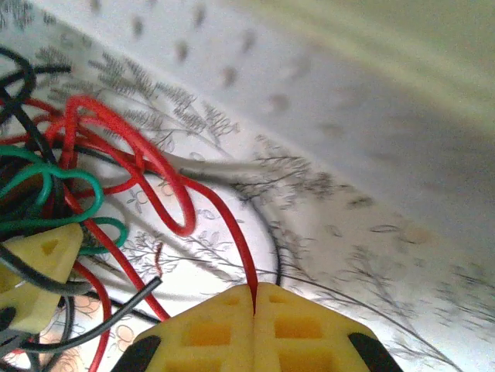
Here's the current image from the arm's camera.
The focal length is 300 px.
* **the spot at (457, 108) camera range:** 0.101 m.
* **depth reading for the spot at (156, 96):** 0.124 m.
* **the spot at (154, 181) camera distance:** 0.128 m.
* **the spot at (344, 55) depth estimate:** 0.107 m.
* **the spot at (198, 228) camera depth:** 0.126 m.
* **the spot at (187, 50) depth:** 0.120 m.
